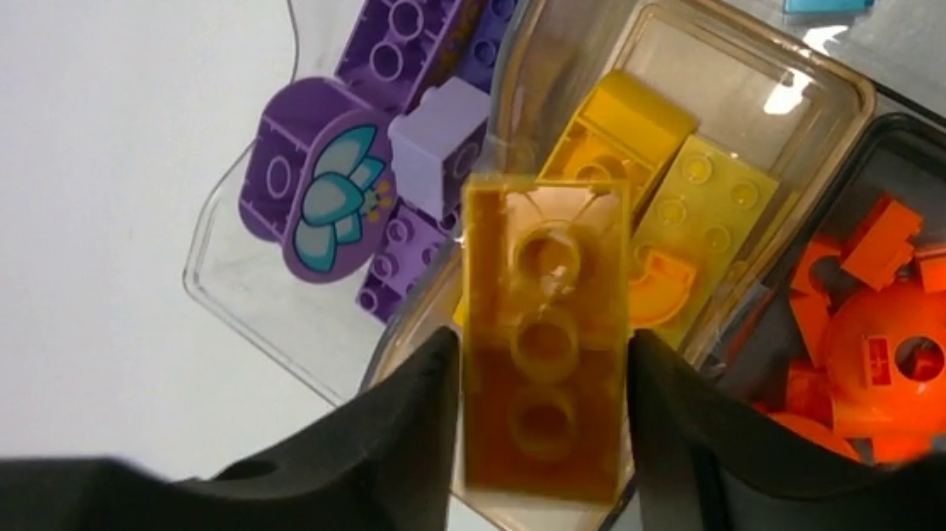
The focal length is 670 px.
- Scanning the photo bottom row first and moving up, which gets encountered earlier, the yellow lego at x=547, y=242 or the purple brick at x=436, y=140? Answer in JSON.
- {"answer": "the yellow lego"}
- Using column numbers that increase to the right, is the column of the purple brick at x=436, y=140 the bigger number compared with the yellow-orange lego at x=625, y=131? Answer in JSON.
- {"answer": "no"}
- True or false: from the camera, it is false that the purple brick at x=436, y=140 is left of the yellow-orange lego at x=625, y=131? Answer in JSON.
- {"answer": "false"}
